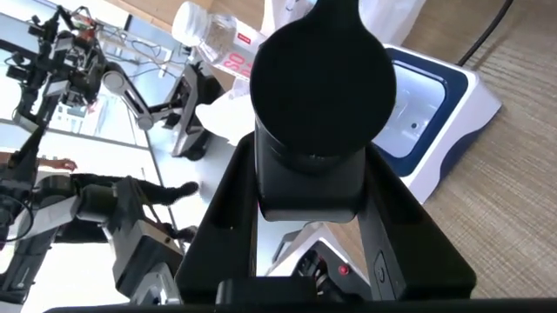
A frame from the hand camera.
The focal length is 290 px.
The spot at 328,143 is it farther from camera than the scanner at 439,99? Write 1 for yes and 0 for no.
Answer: 0
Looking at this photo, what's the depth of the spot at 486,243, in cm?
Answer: Close to 22.9 cm.
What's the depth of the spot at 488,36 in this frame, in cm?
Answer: The spot at 488,36 sits about 25.6 cm away.
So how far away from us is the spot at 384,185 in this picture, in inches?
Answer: 3.8 in, roughly.
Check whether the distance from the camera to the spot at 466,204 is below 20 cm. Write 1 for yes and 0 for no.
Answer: 0
